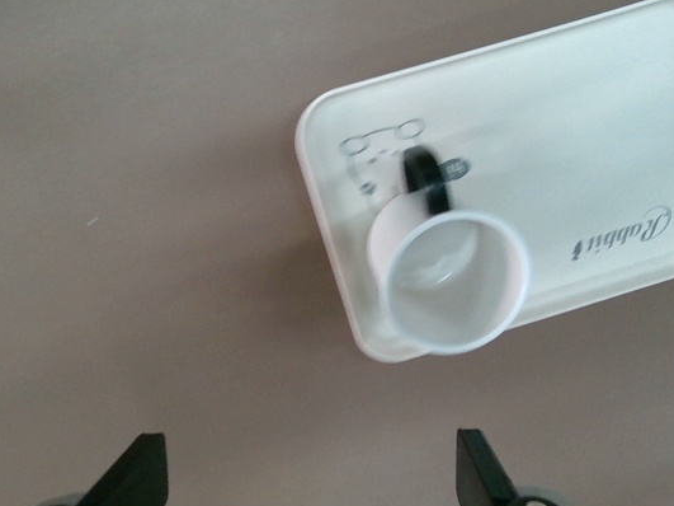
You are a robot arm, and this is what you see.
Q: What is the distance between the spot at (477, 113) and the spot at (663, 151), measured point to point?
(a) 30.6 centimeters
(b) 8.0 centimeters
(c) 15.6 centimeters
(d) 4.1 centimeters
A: (c) 15.6 centimeters
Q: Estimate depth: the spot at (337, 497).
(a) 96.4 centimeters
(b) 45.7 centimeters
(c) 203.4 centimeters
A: (b) 45.7 centimeters
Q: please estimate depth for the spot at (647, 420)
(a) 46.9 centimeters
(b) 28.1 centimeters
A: (a) 46.9 centimeters
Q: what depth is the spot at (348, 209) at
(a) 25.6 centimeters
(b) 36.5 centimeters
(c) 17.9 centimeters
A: (b) 36.5 centimeters
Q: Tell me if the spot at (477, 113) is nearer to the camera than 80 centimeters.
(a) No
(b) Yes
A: (b) Yes
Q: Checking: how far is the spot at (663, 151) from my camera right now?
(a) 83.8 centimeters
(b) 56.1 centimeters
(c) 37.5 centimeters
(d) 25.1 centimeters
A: (c) 37.5 centimeters
